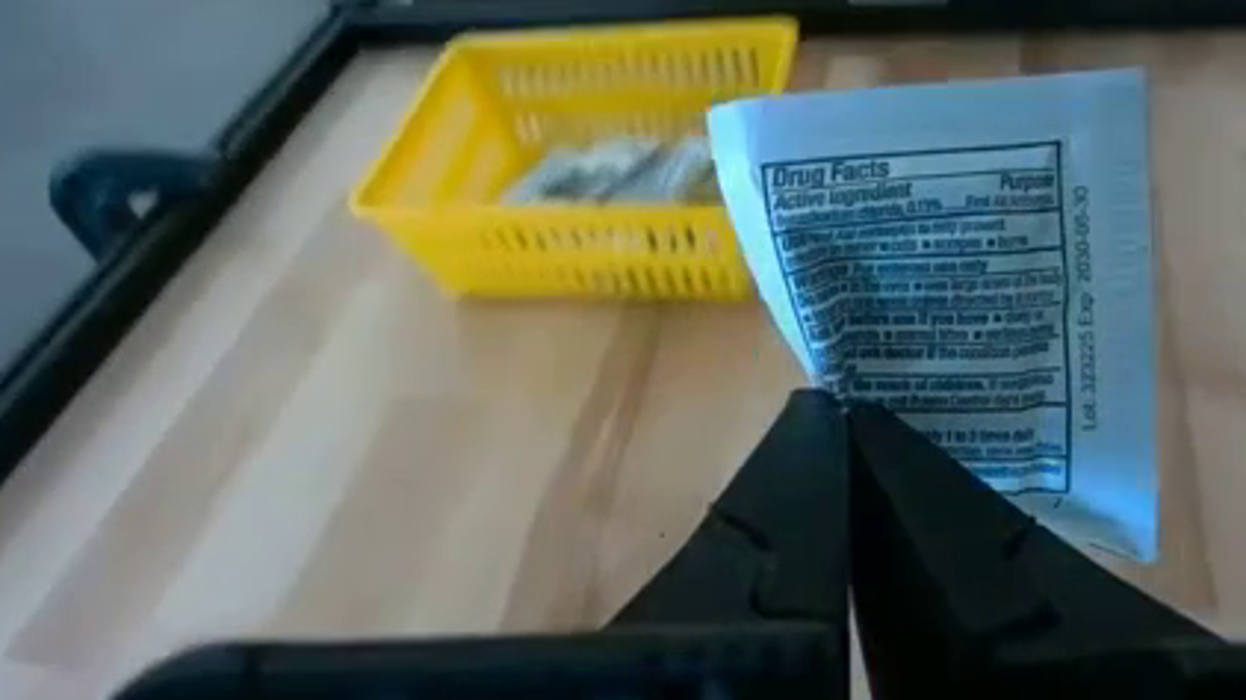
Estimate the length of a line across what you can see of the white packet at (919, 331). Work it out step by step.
True span ≈ 4.2 cm
Opposite edges: (787, 341), (1155, 314)
Span in pixels = √((1155 − 787)² + (341 − 314)²) = 369 px
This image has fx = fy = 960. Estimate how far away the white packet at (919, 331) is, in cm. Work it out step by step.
Distance from the camera = focal length × true span / span in pixels = 960 × 4.2 / 369 = 10.9 cm
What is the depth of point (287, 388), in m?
0.363
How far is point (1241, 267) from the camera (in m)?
0.334
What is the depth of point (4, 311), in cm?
179.5
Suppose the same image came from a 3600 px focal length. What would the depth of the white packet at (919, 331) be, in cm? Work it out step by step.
Distance from the camera = focal length × true span / span in pixels = 3600 × 4.2 / 369 = 41.0 cm
